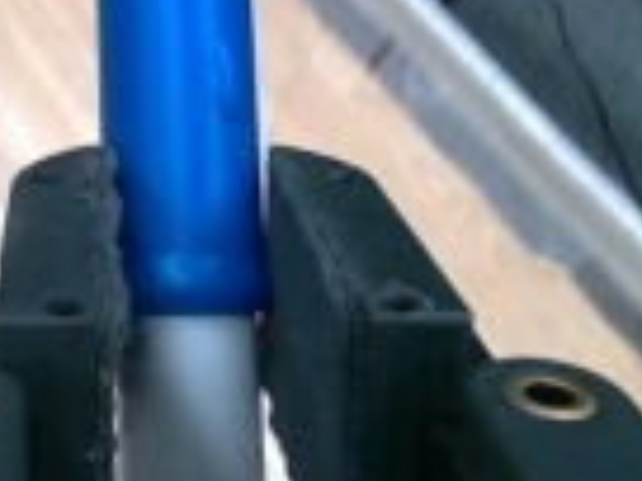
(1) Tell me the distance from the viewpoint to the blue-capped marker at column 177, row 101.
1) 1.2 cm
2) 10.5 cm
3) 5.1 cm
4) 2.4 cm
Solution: 2) 10.5 cm
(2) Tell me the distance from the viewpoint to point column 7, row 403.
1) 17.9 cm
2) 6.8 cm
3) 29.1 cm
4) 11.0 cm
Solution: 2) 6.8 cm
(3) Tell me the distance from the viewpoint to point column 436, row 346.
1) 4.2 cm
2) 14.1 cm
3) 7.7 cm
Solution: 3) 7.7 cm
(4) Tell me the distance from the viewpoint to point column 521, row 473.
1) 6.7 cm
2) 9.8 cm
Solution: 1) 6.7 cm
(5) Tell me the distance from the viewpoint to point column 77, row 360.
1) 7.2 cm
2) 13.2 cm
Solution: 1) 7.2 cm
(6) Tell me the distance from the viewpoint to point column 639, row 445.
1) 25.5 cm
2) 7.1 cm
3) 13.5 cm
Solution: 2) 7.1 cm
